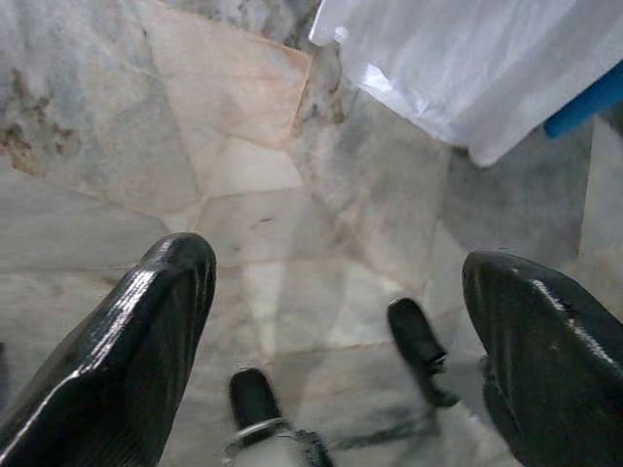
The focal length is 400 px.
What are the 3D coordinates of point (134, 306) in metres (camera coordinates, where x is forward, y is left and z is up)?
(0.066, 0.031, -0.012)

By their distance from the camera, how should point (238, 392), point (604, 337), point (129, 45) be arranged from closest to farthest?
point (604, 337) → point (238, 392) → point (129, 45)

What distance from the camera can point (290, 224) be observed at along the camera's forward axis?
0.717 metres

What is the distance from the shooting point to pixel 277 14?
0.792 meters

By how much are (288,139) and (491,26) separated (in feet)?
1.216

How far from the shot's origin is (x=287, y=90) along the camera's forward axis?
763mm

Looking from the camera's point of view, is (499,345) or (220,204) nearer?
(499,345)

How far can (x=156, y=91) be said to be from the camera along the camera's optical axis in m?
0.720

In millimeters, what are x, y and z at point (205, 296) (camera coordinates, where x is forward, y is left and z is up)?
(95, 27, -15)

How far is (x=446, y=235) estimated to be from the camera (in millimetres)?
766

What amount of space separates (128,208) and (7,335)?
263mm

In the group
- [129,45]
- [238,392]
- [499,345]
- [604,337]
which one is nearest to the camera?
[604,337]

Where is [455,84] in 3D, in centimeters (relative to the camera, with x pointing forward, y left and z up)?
(68.4, -23.6, 25.7)

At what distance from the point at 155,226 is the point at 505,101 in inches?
24.15

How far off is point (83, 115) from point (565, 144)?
0.970 metres

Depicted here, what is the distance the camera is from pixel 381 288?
72.5 centimetres

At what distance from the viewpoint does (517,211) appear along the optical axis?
0.809 metres

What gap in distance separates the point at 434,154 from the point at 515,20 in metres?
0.296

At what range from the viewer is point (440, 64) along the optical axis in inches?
26.98

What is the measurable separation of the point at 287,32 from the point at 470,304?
81.0 centimetres

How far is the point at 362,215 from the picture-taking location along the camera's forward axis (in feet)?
2.436

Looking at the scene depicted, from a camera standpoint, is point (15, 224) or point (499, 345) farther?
point (15, 224)

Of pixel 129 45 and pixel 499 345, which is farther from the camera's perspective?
pixel 129 45
